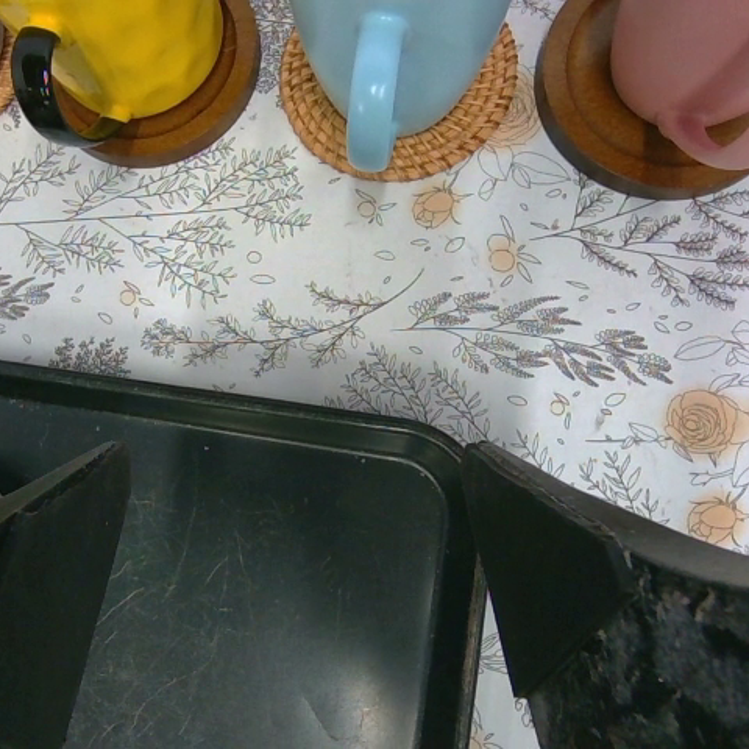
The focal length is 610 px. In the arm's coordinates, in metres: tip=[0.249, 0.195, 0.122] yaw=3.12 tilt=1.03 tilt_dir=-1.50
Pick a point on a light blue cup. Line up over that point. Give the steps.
Light blue cup: pixel (395, 63)
Going straight down, the gripper lands at: (337, 464)
Error right in the picture ≈ 0.027 m
Error up in the picture ≈ 0.113 m
Picture right, in the arm's axes = (cos(yaw), sin(yaw)) = (cos(3.12), sin(3.12)) = (-1.000, 0.022)
Picture up, in the arm's axes = (-sin(yaw), cos(yaw)) = (-0.022, -1.000)
Move = error right × picture right + error up × picture up = 0.027 × (-1.000, 0.022) + 0.113 × (-0.022, -1.000) = (-0.029, -0.112) m
Target = tip + move = (0.249, 0.195) + (-0.029, -0.112) = (0.220, 0.083) m
Length of the move = √((-0.029)² + (-0.112)²) = 0.116 m
Lined up already (within 0.02 m)? 0.116 ≥ 0.02, so no
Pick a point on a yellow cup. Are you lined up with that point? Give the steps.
Yellow cup: pixel (131, 58)
Going straight down, the gripper lands at: (337, 464)
Error right in the picture ≈ -0.074 m
Error up in the picture ≈ 0.157 m
Picture right, in the arm's axes = (cos(yaw), sin(yaw)) = (cos(3.12), sin(3.12)) = (-1.000, 0.022)
Picture up, in the arm's axes = (-sin(yaw), cos(yaw)) = (-0.022, -1.000)
Move = error right × picture right + error up × picture up = -0.074 × (-1.000, 0.022) + 0.157 × (-0.022, -1.000) = (0.071, -0.159) m
Target = tip + move = (0.249, 0.195) + (0.071, -0.159) = (0.320, 0.036) m
Length of the move = √(0.071² + (-0.159)²) = 0.174 m
Lined up (within 0.02 m)? 0.174 ≥ 0.02, so no
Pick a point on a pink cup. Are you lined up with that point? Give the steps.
Pink cup: pixel (696, 63)
Going straight down, the gripper lands at: (337, 464)
Error right in the picture ≈ 0.129 m
Error up in the picture ≈ 0.135 m
Picture right, in the arm's axes = (cos(yaw), sin(yaw)) = (cos(3.12), sin(3.12)) = (-1.000, 0.022)
Picture up, in the arm's axes = (-sin(yaw), cos(yaw)) = (-0.022, -1.000)
Move = error right × picture right + error up × picture up = 0.129 × (-1.000, 0.022) + 0.135 × (-0.022, -1.000) = (-0.132, -0.132) m
Target = tip + move = (0.249, 0.195) + (-0.132, -0.132) = (0.117, 0.063) m
Length of the move = √((-0.132)² + (-0.132)²) = 0.187 m
Lined up (within 0.02 m)? 0.187 ≥ 0.02, so no
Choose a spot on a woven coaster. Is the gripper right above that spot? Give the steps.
Woven coaster: pixel (426, 152)
Going straight down, the gripper lands at: (337, 464)
Error right in the picture ≈ 0.041 m
Error up in the picture ≈ 0.137 m
Picture right, in the arm's axes = (cos(yaw), sin(yaw)) = (cos(3.12), sin(3.12)) = (-1.000, 0.022)
Picture up, in the arm's axes = (-sin(yaw), cos(yaw)) = (-0.022, -1.000)
Move = error right × picture right + error up × picture up = 0.041 × (-1.000, 0.022) + 0.137 × (-0.022, -1.000) = (-0.044, -0.136) m
Target = tip + move = (0.249, 0.195) + (-0.044, -0.136) = (0.205, 0.059) m
Length of the move = √((-0.044)² + (-0.136)²) = 0.143 m
Lined up (within 0.02 m)? 0.143 ≥ 0.02, so no
